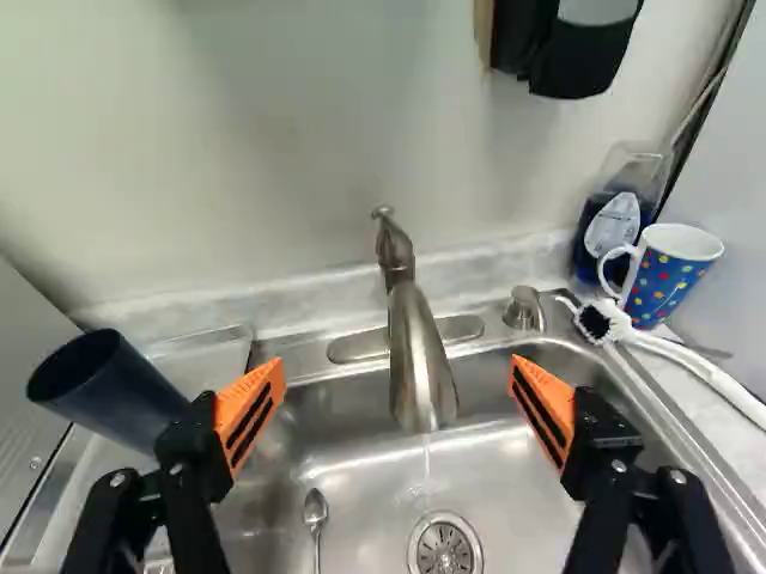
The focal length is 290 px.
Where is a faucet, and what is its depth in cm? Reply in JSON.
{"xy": [421, 372], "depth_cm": 20.4}
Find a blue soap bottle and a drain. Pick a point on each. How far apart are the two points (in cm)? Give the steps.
Blue soap bottle: at (595, 220), depth ~ 43.2 cm
Drain: at (445, 547), depth ~ 44.2 cm
Offset in the image plane ~ 55.6 cm
Depth offset = 44.2 - 43.2 = 1.0 cm
Total distance = sqrt(offset in the image plane**2 + depth offset**2) = sqrt(55.6**2 + 1.0**2) = 55.6 cm
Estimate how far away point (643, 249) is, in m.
0.38
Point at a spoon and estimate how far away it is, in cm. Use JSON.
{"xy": [317, 513], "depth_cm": 47.5}
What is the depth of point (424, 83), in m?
0.34
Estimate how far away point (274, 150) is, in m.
0.37
